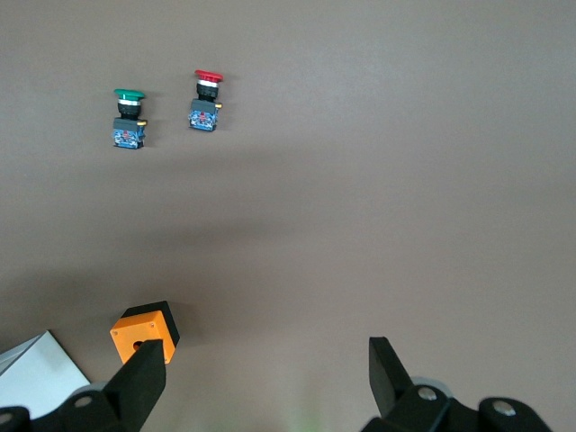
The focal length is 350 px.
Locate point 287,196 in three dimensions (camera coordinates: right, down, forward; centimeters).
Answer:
(-0.4, -3.2, 54.5)

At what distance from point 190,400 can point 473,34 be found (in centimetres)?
76.5

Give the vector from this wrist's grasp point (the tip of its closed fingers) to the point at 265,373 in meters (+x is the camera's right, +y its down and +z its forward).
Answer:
(-0.035, 0.225, 0.471)

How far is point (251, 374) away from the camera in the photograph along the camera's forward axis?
2.082 feet

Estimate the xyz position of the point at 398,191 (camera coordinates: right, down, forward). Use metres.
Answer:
(0.170, -0.041, 0.549)

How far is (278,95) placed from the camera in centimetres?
50.3

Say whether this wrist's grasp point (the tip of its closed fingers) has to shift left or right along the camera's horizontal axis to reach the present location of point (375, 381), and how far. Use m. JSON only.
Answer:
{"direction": "right", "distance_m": 0.044}

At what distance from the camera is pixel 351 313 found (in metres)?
0.606

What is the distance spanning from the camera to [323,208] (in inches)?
21.73

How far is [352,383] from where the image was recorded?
2.128 feet

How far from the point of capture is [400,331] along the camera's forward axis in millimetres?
620

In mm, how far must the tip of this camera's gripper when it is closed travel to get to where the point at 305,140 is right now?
400

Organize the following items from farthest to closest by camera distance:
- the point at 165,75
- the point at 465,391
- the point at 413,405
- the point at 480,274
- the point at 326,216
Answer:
1. the point at 465,391
2. the point at 480,274
3. the point at 326,216
4. the point at 165,75
5. the point at 413,405

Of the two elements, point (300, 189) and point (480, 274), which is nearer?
point (300, 189)

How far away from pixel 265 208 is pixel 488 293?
0.418m

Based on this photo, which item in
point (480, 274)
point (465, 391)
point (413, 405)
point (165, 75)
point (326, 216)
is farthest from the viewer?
point (465, 391)

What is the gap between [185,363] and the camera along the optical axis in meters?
0.622

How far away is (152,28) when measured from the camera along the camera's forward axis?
0.473 m

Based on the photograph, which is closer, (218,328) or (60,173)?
(60,173)

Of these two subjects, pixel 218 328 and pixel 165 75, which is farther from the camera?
pixel 218 328

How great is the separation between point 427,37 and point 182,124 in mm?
372

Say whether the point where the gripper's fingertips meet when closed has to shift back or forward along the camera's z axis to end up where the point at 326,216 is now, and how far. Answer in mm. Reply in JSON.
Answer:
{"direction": "forward", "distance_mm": 392}

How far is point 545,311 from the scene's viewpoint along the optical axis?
621 mm

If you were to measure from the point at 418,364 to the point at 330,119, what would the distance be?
0.472 metres

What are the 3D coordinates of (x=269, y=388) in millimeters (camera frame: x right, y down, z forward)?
(-38, 318, 645)

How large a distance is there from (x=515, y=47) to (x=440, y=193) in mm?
230

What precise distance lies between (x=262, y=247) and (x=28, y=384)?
398mm
